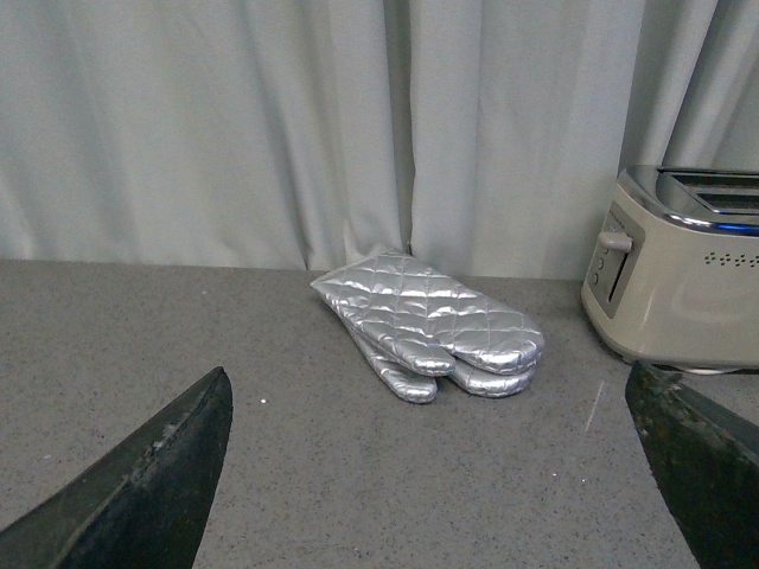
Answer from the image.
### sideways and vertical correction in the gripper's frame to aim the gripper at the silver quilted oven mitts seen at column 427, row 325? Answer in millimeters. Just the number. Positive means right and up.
[46, -238]

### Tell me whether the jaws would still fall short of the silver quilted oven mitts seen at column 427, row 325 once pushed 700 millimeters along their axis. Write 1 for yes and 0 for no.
0

